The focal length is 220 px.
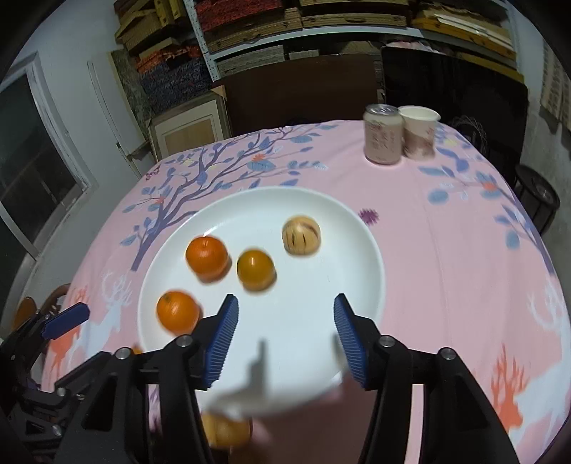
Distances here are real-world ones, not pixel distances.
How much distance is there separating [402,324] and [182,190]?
436 millimetres

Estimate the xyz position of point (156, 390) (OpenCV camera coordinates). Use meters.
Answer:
(-0.143, 0.160, 0.168)

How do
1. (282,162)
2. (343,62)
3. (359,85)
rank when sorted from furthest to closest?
(359,85), (343,62), (282,162)

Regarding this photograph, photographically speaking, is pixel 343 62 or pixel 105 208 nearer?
pixel 343 62

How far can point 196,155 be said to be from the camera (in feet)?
1.672

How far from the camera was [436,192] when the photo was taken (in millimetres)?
258

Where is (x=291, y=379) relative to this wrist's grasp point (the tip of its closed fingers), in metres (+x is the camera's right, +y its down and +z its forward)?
(0.002, 0.074, 0.026)

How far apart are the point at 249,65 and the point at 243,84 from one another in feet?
0.420

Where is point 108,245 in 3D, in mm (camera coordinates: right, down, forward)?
(-378, 3, 351)

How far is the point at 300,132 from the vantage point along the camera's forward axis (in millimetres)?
447

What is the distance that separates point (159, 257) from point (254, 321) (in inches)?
5.84

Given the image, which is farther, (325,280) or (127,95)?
(127,95)

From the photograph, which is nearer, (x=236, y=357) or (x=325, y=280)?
(x=236, y=357)

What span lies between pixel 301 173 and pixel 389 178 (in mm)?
142

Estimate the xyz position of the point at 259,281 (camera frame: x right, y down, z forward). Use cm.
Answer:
(-2.6, 3.6, 20.6)

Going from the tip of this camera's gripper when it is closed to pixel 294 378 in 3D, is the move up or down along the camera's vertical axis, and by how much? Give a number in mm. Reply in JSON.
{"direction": "down", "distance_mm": 73}

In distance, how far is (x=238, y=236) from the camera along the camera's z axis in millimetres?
275

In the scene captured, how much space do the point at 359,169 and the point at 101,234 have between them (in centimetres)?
57.0

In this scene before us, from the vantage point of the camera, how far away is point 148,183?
1.606ft

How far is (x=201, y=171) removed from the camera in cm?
44.6

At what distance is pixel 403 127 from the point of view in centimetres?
28.2

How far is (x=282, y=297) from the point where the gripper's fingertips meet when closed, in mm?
83

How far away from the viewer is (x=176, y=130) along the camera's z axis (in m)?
1.158

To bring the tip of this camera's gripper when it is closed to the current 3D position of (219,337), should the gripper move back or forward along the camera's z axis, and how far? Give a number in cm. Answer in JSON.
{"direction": "back", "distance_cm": 4.6}

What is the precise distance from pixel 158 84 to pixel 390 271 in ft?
5.698

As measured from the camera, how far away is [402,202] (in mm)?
264

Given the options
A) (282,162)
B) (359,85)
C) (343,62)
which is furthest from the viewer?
(359,85)
